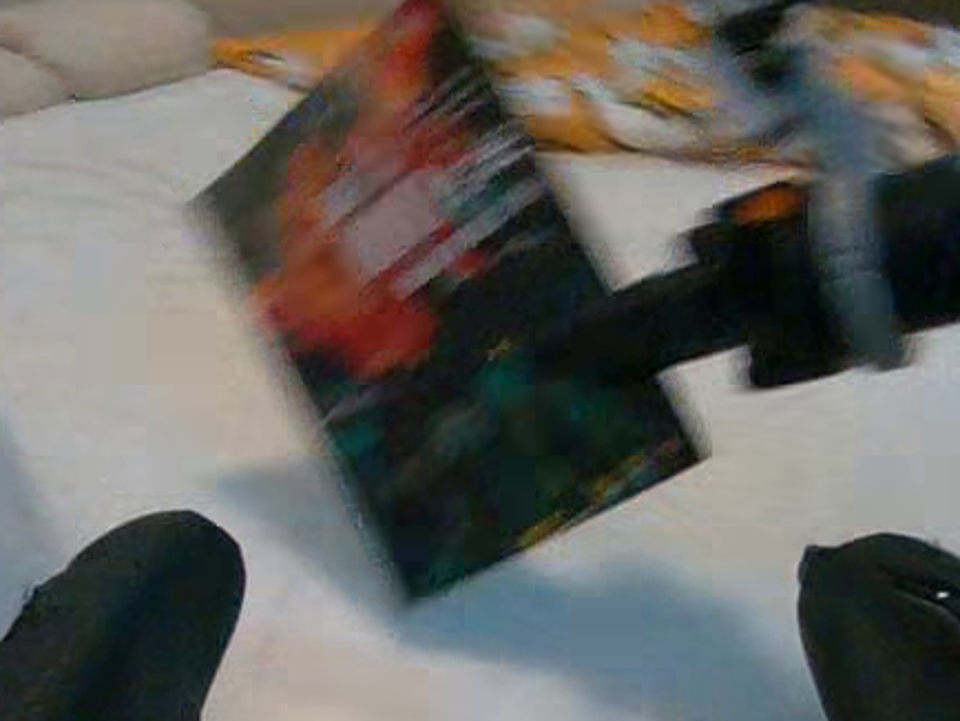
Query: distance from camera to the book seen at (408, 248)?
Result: approx. 34.1 centimetres
